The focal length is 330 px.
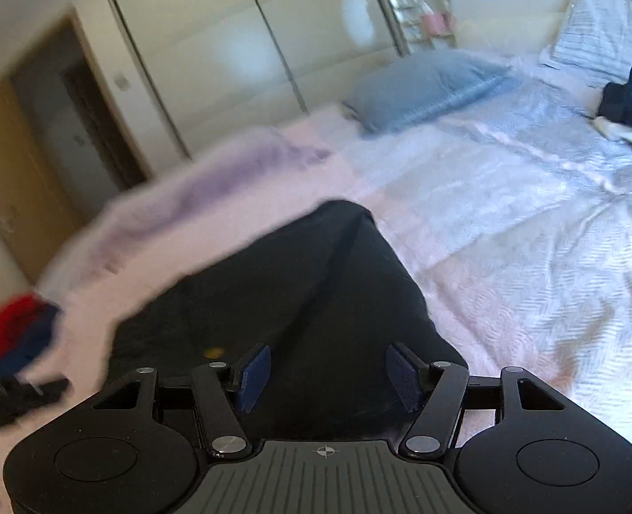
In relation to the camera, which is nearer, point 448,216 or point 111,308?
point 448,216

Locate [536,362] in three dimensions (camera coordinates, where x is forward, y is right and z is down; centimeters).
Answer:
(18.4, 15.4, 7.2)

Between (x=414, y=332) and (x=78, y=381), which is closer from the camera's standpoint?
(x=414, y=332)

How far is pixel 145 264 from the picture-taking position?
604mm

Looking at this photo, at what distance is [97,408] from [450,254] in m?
0.307

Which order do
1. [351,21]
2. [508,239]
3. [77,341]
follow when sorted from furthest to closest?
1. [351,21]
2. [77,341]
3. [508,239]

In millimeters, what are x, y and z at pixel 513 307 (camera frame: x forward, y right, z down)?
(225, 156, 38)

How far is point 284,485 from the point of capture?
45mm

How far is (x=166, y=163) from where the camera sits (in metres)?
1.915

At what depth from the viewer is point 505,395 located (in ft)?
0.223

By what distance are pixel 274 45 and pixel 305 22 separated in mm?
254

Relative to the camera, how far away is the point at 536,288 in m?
0.228

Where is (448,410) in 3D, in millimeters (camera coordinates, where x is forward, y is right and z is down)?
(66, 31, 35)

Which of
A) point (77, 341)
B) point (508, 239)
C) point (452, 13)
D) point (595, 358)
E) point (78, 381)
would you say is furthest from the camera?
point (452, 13)

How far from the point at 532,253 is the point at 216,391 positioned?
0.291 meters

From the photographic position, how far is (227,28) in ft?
5.489

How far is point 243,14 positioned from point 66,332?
203.5 cm

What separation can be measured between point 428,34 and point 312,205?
1595 mm

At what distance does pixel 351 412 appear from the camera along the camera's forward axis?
19.0 centimetres

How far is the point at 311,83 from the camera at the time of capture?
6.445 feet

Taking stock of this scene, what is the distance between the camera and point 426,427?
2.39 inches

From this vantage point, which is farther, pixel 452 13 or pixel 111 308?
pixel 452 13

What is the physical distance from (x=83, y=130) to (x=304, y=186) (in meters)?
2.622
